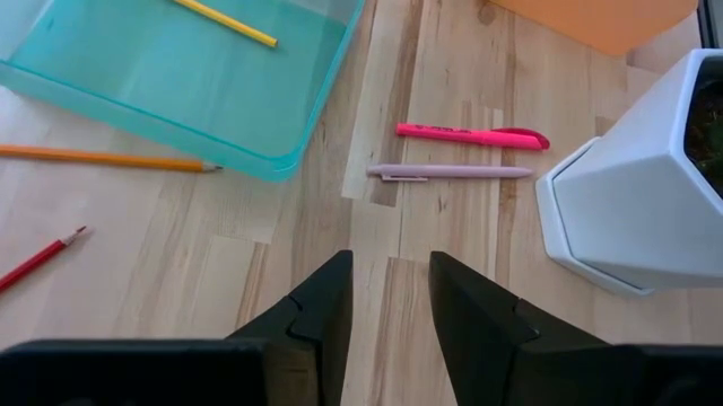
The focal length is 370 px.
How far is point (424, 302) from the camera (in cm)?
27.9
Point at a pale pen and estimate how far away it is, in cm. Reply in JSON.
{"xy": [449, 173], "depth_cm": 30.6}
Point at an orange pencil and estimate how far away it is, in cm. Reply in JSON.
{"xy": [107, 159], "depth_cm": 26.8}
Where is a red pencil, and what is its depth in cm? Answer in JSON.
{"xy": [42, 258], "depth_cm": 24.4}
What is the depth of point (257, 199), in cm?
28.0
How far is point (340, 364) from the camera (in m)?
0.08
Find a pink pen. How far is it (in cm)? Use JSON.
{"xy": [473, 135], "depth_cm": 31.4}
